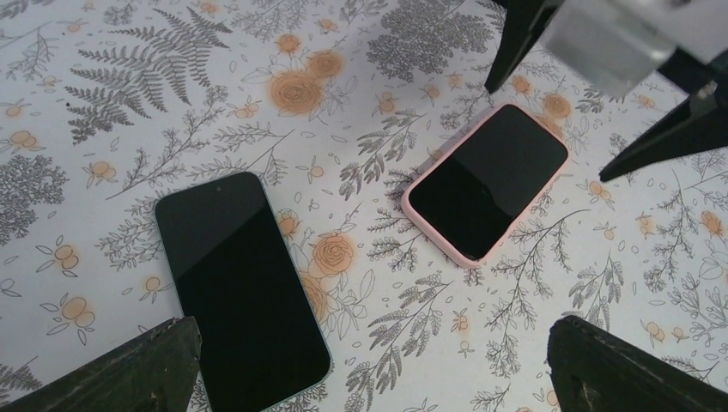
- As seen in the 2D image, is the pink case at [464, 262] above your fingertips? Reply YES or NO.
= YES
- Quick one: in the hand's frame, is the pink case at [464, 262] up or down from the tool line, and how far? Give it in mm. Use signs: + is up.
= -73
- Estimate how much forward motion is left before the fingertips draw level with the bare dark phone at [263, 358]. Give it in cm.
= 8.4
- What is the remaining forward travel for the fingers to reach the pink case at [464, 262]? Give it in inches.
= 5.8
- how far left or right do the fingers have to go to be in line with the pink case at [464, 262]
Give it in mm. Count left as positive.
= -65
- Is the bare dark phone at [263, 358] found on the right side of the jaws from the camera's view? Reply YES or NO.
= NO
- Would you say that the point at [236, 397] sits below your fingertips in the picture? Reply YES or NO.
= YES
